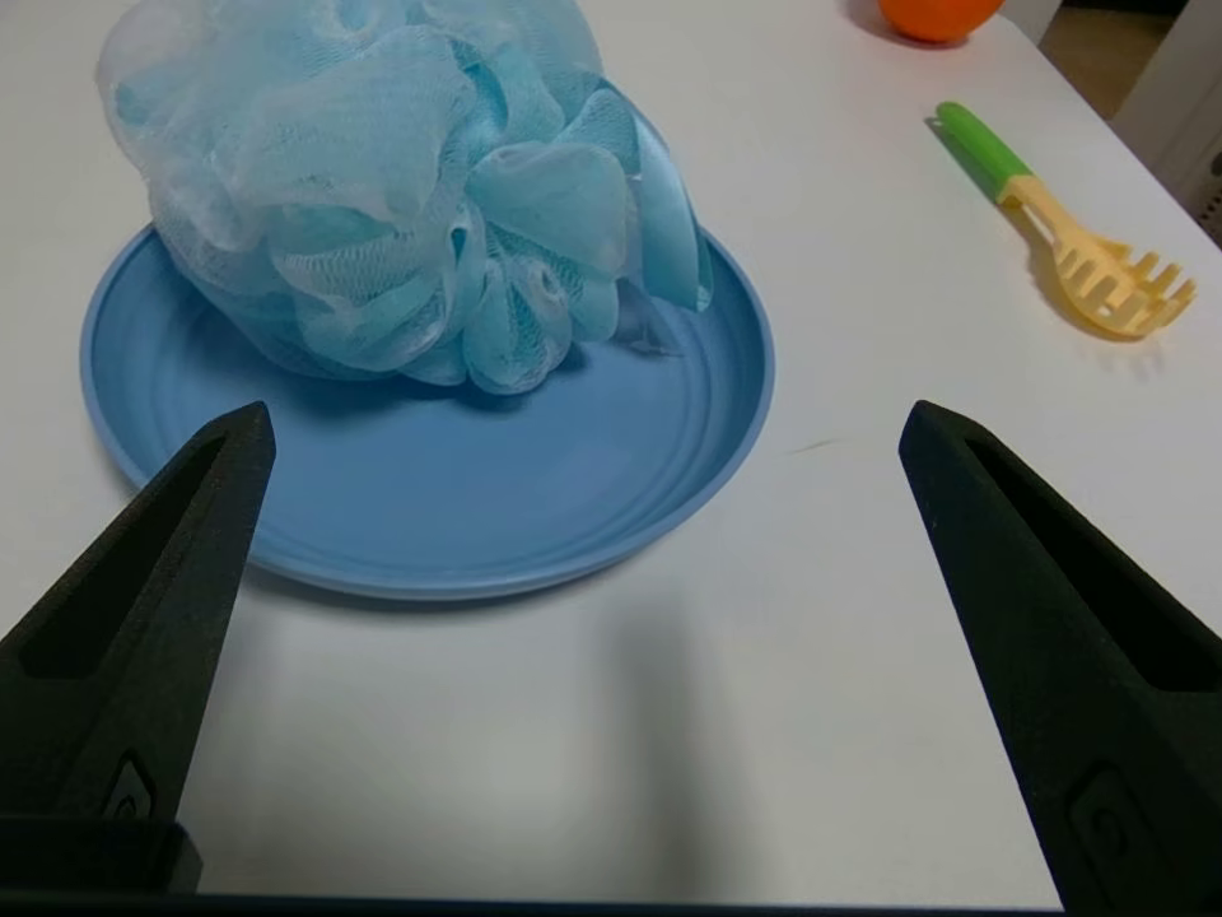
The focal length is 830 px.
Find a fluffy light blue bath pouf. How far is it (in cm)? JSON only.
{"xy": [397, 180], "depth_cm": 17.1}
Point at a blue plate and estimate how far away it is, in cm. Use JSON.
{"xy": [507, 508], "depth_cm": 22.6}
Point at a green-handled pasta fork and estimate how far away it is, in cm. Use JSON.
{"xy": [1060, 215], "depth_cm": 33.4}
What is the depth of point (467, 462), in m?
0.237
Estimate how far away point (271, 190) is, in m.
0.173
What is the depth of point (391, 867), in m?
0.168
